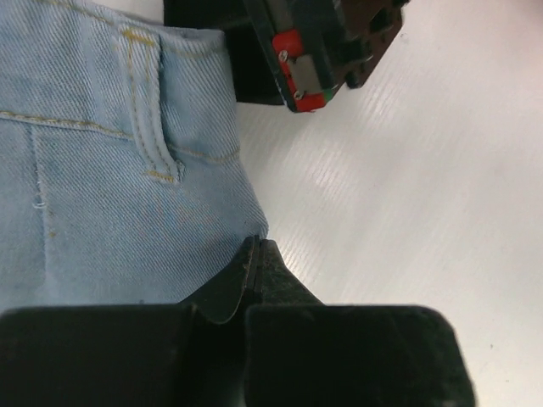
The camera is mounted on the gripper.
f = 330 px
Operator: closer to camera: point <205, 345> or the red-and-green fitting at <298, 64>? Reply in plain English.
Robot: Point <205, 345> is nearer the lens.
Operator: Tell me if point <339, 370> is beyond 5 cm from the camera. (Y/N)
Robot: N
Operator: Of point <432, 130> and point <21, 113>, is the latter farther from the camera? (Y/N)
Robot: N
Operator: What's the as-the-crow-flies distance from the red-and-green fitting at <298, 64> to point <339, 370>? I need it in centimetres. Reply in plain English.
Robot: Best guess: 7.0 cm.
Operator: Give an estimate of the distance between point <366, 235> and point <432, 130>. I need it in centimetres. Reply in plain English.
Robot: It's about 6.9 cm.
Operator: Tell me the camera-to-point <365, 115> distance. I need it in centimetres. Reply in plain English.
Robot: I'd estimate 17.6 cm.
